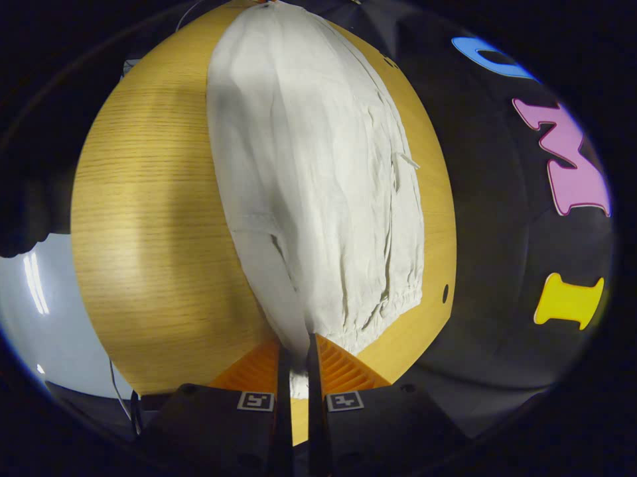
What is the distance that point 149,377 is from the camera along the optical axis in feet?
0.236

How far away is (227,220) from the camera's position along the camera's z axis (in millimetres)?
123

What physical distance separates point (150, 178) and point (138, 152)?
23 millimetres

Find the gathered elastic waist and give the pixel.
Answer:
[388,305]

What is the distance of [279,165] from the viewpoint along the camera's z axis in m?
0.146

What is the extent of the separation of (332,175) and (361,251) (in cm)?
8.7

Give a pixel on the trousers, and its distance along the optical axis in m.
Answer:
[322, 185], 0.173 m

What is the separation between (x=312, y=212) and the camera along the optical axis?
0.532ft

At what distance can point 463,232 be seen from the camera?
2.012 feet

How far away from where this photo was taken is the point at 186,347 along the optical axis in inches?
3.76

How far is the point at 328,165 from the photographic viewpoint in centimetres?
18.1

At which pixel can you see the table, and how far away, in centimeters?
(156, 218), 9.2 centimeters

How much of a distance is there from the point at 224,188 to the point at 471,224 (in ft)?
2.445

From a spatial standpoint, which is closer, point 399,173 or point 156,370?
point 156,370

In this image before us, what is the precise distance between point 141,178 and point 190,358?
128mm

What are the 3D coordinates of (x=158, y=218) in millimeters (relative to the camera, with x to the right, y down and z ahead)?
(-87, -14, 93)

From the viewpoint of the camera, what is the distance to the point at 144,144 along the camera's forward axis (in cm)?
8.3

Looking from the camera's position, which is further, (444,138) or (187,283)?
(444,138)

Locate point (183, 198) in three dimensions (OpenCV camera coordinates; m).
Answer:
(-0.077, -0.027, 0.104)

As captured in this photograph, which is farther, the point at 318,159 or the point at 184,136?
the point at 318,159
